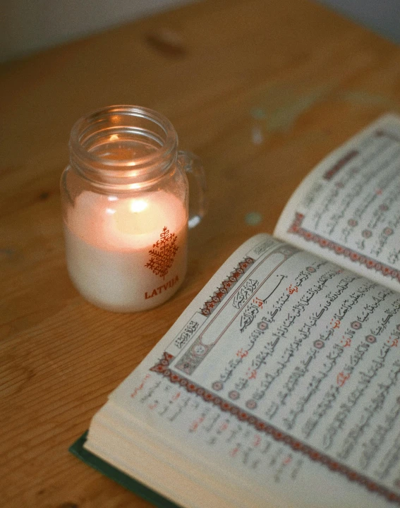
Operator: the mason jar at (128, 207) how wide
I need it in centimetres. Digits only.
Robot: 7.2
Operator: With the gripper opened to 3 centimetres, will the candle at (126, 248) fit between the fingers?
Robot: No.
